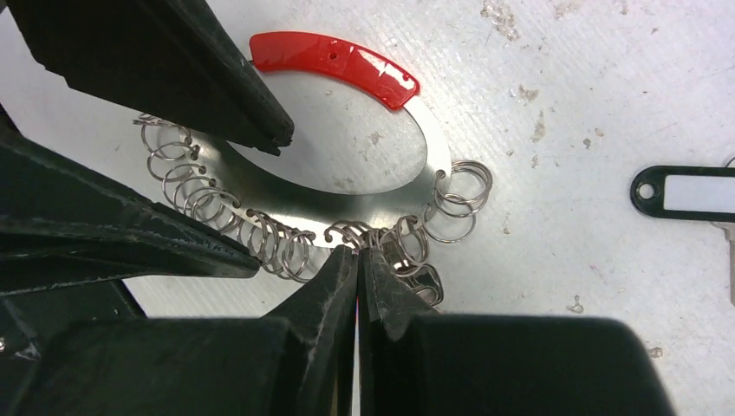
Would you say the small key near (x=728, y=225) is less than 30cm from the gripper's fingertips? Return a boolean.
true
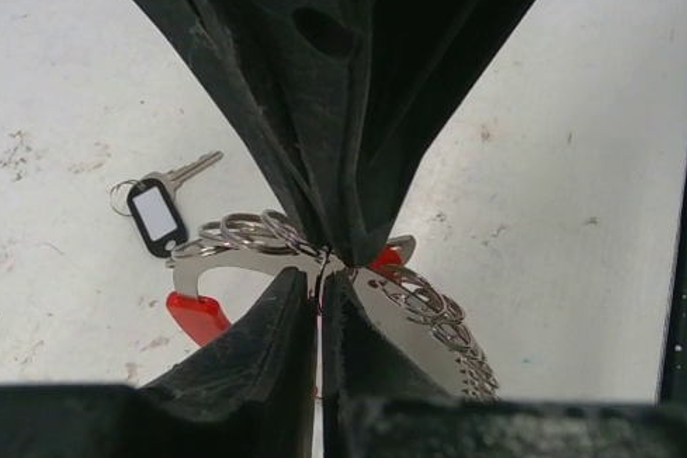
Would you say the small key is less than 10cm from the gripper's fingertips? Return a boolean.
false
